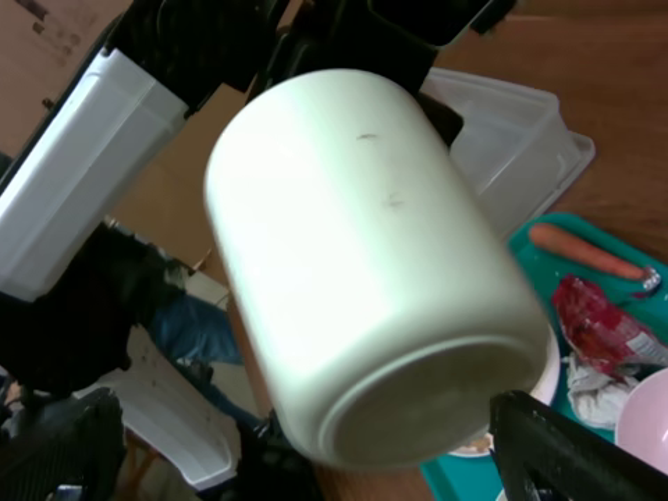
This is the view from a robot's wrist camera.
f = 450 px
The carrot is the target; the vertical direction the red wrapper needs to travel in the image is up.
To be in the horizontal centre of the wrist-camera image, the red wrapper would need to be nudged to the left.
